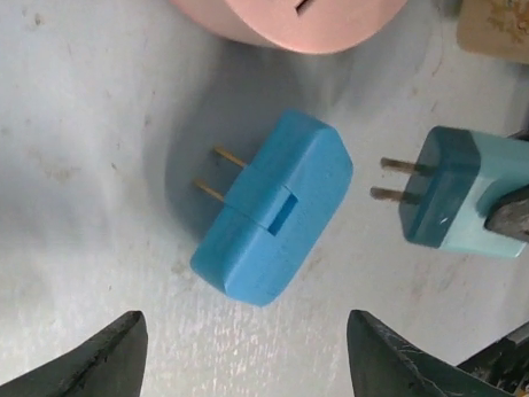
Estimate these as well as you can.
If the pink round socket were picked up and set down at the plug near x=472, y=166, it would have traveled across the image to the right.
In this shot, the vertical image direction of the pink round socket with respect to the plug is up.
